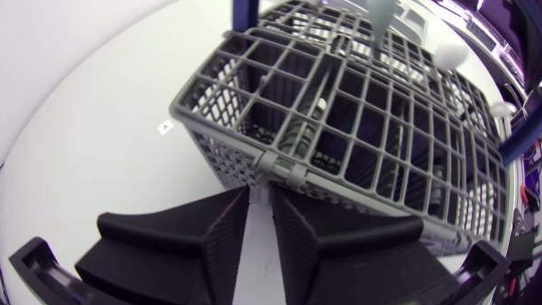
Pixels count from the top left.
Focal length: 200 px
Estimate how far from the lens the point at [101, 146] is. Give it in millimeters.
Its depth is about 201 mm.
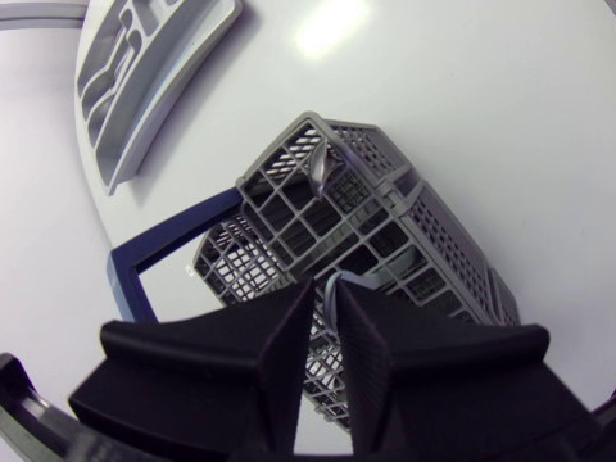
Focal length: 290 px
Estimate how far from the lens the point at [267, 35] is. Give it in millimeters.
Its depth is about 246 mm.
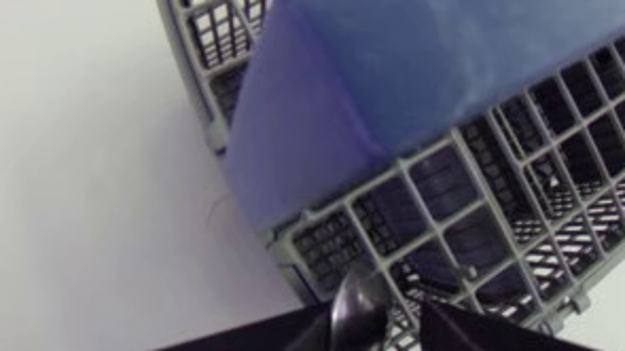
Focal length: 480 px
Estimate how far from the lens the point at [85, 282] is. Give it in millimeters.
Its depth is about 223 mm.
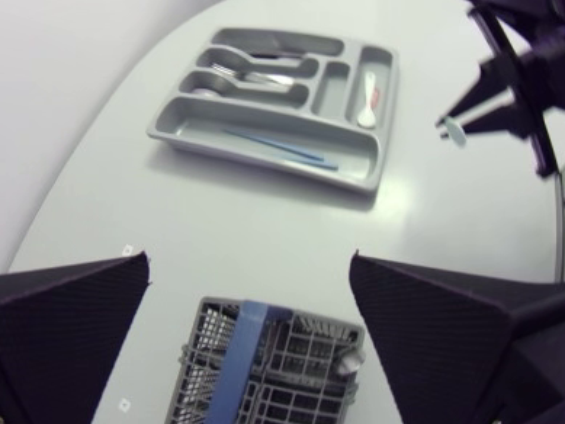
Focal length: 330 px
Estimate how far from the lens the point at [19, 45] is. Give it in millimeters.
Its depth is about 388 mm.
